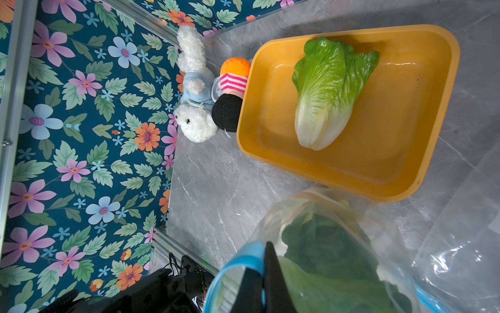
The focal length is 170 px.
If you stood in front of the camera looking at it, would the cabbage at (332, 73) be on your left? Yes
To swap the places of the cabbage and the striped doll, which way in the image must the cabbage move, left or right? Left
Were both items moved onto the same ray from the camera without changing their distances, which would be the occluder, the white plush bunny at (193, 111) or the cabbage? The cabbage
If a flash went off at the camera, which object would its light reach first, the white plush bunny or the cabbage? The cabbage
